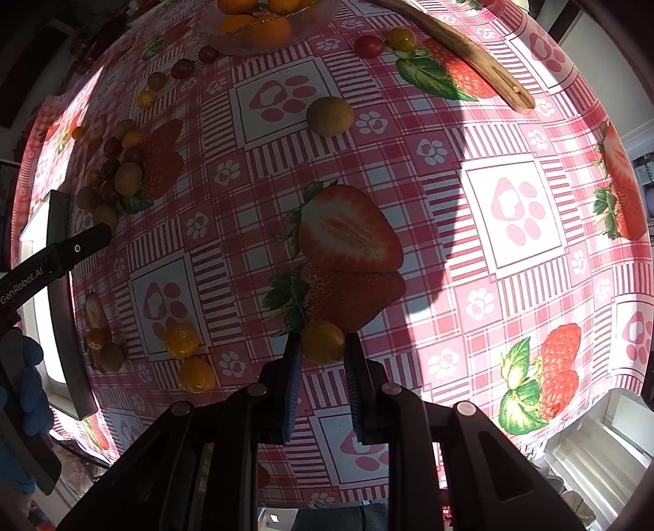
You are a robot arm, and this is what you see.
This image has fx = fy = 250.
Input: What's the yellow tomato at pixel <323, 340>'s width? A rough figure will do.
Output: around 2 cm
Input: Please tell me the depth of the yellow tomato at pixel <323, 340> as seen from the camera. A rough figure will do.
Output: around 11 cm
